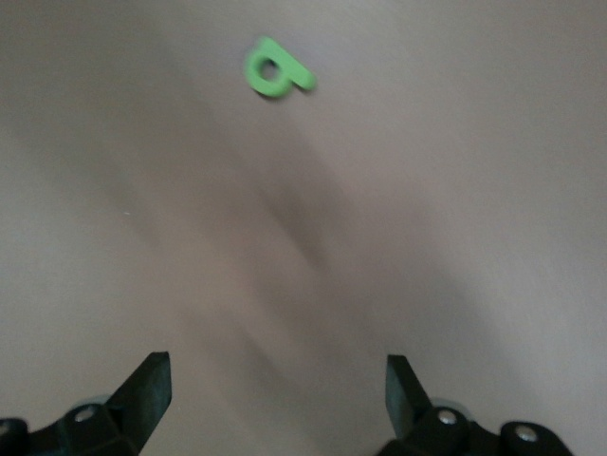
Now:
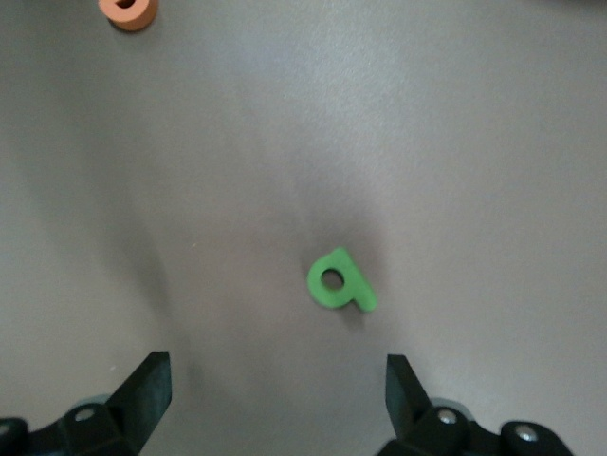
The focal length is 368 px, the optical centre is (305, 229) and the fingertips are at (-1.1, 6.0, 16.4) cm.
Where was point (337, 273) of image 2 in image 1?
[271, 62]
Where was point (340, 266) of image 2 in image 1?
[272, 55]
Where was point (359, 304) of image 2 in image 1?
[301, 85]
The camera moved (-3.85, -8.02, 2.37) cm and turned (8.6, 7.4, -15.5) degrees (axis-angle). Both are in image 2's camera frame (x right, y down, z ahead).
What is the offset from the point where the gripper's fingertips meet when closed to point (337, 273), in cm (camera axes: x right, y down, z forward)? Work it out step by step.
Same point in image 1: (271, 62)
Lens distortion: small
With the camera's turn undone = (271, 62) rotated by (-8.6, -7.4, 15.5) degrees = (263, 114)
Shift in y = 114 - 273 = -159 px
Pixels from centre = 114 - 229 = -115 px
Depth = (focal length * move down - pixels from centre * move ahead) / shift = (368 * (-8.02) - (-115) * 2.37) / (-159) = (-2951.36 - (-272.55)) / (-159) = -2678.81 / (-159) = 16.8 cm
Right of the camera = (x - centre x) * depth / focal length = (337 - 305) * 16.8 / 368 = 1.5 cm
Down from the camera = (y - centre y) * depth / focal length = (273 - 229) * 16.8 / 368 = 2.0 cm
Offset = (right, down, depth) - fingertips = (1.5, 2.0, 16.8) - (-1.1, 6.0, 16.4) = (2.6, -4.0, 0.4) cm
Between the fingers? no
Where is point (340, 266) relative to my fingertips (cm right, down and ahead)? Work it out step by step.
Same point in image 1: (272, 55)
Lens distortion: small
With the camera's turn undone = (272, 55) rotated by (-8.6, -7.4, 15.5) degrees = (266, 108)
Shift in y = 108 - 266 = -158 px
Pixels from centre = 108 - 229 = -121 px
Depth = (focal length * move down - pixels from centre * move ahead) / shift = (368 * (-8.02) - (-121) * 2.37) / (-158) = (-2951.36 - (-286.77)) / (-158) = -2664.59 / (-158) = 16.9 cm
Right of the camera = (x - centre x) * depth / focal length = (340 - 305) * 16.9 / 368 = 1.6 cm
Down from the camera = (y - centre y) * depth / focal length = (266 - 229) * 16.9 / 368 = 1.7 cm
Offset = (right, down, depth) - fingertips = (1.6, 1.7, 16.9) - (-1.1, 6.0, 16.4) = (2.7, -4.3, 0.5) cm
Between the fingers? no
